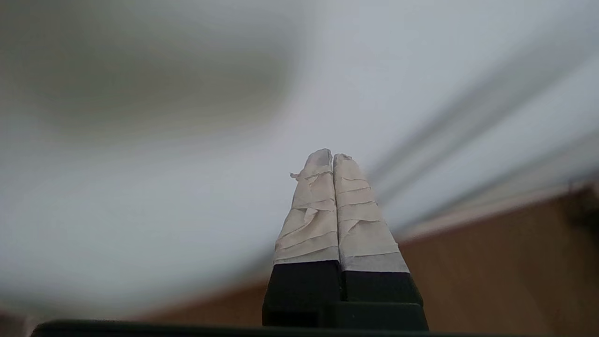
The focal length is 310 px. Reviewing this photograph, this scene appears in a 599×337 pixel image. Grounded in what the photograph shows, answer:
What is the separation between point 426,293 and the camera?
1025 mm

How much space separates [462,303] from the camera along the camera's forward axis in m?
1.071

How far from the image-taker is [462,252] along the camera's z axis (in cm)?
119.4

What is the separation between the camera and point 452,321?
1015mm

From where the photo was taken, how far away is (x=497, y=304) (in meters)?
1.132

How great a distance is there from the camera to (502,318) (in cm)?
111.1

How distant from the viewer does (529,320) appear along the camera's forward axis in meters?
1.150

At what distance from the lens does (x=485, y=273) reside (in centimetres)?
118.7
